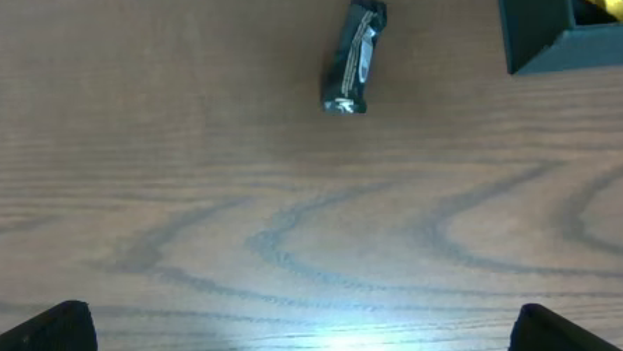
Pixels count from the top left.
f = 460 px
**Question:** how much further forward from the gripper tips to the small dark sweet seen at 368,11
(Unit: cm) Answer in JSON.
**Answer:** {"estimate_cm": 25.2}

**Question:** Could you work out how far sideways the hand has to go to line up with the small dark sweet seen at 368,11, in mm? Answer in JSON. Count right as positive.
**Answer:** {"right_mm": 47}

